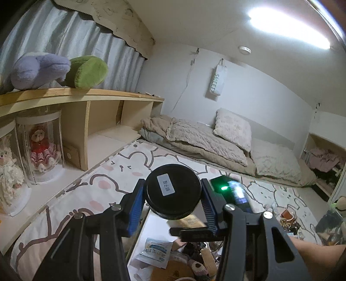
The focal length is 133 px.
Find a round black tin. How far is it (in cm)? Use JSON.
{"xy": [173, 191], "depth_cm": 10.5}
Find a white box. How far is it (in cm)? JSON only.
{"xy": [147, 233], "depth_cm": 30.1}
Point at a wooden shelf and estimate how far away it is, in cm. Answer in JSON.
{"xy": [86, 101], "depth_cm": 31.5}
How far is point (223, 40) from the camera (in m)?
0.772
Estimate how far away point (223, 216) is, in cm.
7.2
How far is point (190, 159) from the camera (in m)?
0.867
